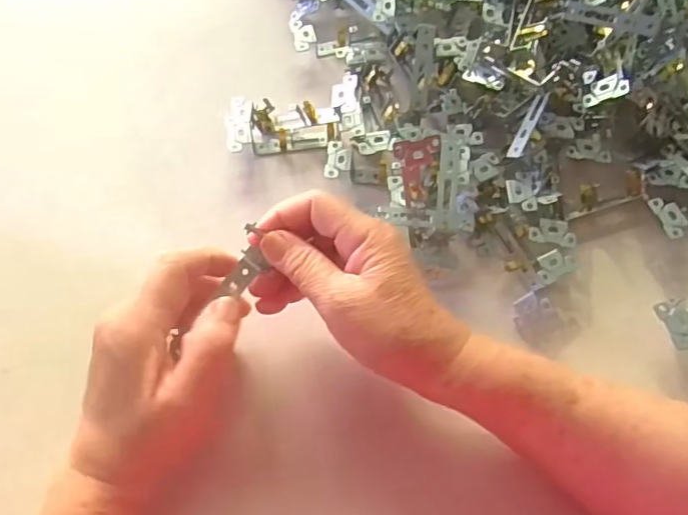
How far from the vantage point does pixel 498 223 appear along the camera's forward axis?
0.436 m

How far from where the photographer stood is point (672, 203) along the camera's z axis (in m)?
0.432

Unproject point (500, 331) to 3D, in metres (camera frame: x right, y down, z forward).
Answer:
(0.109, 0.052, 0.418)

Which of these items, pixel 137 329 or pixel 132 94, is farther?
pixel 132 94

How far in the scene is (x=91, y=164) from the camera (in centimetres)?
44.8

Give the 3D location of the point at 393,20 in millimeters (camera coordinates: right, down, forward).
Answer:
(40, -195, 476)

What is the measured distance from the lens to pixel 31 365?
402 mm

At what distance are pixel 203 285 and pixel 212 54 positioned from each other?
0.828ft

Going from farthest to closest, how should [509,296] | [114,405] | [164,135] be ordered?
1. [164,135]
2. [509,296]
3. [114,405]

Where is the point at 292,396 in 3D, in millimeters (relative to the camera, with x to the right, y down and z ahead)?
(-34, 91, 388)

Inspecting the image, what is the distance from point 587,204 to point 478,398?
0.203 m

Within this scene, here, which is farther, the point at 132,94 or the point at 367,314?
the point at 132,94

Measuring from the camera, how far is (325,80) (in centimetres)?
49.0

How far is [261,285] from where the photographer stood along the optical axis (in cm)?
36.5

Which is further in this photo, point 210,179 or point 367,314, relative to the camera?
point 210,179

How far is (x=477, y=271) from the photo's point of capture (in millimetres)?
431

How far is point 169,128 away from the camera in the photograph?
47.4 centimetres

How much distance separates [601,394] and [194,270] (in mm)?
236

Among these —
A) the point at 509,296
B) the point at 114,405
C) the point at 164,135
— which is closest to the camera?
the point at 114,405

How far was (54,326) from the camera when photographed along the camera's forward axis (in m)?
0.409

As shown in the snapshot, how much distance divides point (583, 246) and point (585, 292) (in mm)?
39

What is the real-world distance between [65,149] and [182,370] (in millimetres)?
242

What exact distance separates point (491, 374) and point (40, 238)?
0.328m
